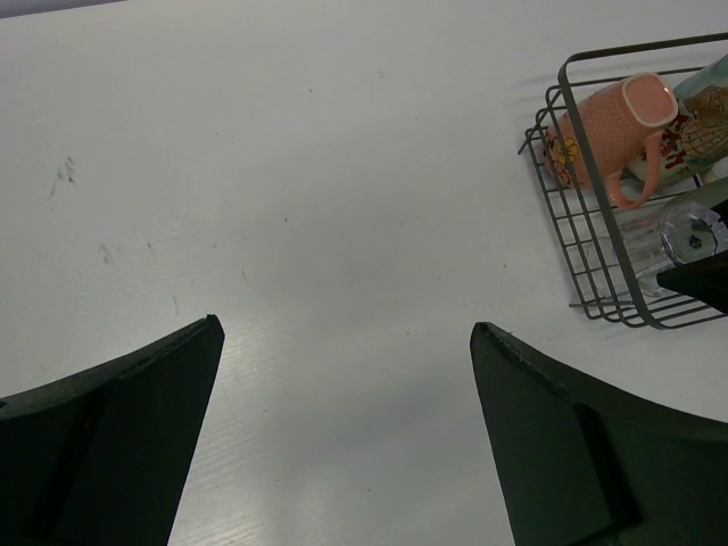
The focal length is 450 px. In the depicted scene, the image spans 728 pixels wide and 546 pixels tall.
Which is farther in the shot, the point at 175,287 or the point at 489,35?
the point at 489,35

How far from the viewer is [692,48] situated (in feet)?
1.87

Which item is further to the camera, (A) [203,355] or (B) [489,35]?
(B) [489,35]

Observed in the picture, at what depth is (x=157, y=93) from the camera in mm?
437

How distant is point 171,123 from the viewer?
432mm

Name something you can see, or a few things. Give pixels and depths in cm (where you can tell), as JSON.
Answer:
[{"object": "cream mug", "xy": [700, 130], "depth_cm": 40.1}, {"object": "rack", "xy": [575, 188]}, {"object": "clear glass", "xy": [688, 233]}, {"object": "pinkish mug", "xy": [620, 126], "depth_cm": 37.9}]

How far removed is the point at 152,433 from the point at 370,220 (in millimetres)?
357

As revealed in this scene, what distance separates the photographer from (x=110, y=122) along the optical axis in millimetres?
422

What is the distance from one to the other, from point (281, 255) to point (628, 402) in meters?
0.36

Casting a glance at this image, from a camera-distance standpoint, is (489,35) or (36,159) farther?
(489,35)

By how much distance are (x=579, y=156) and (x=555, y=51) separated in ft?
0.63

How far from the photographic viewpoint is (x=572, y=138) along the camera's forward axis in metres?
0.42

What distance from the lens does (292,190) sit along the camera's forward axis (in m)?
0.44

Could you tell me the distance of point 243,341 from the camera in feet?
1.30

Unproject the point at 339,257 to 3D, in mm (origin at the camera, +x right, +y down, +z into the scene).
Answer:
(-22, -18, 429)

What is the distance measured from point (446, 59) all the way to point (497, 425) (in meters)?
0.48

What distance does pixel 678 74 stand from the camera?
553 mm

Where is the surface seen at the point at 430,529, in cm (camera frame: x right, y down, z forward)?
(6.0, 22.2, 38.7)
